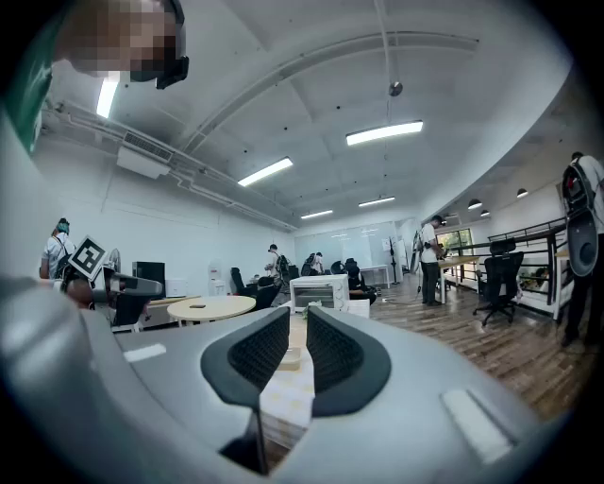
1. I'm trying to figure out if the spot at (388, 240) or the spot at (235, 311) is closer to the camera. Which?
the spot at (235, 311)
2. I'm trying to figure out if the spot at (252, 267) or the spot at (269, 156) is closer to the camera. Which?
the spot at (269, 156)
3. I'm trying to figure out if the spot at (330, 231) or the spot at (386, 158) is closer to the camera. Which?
the spot at (386, 158)
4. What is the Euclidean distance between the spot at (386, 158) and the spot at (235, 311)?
4.73m
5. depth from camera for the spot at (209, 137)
2.27m
